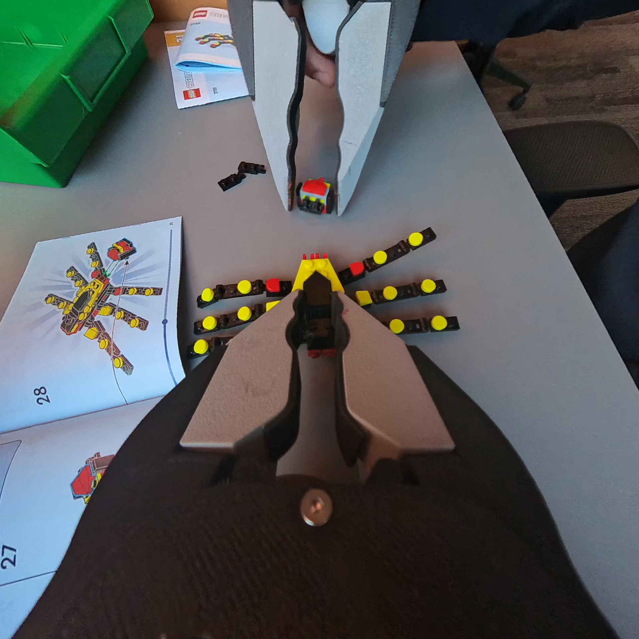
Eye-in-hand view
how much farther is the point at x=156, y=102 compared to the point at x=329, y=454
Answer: ~4.2 inches
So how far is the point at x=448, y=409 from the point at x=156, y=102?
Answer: ~13.5 inches
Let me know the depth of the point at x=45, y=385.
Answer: ~5.8 inches
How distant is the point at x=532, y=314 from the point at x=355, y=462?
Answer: ~5.7 inches
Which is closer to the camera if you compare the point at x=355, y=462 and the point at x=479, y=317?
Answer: the point at x=355, y=462
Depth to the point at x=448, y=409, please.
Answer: ~2.9 inches
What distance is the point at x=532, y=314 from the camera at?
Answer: ~6.7 inches
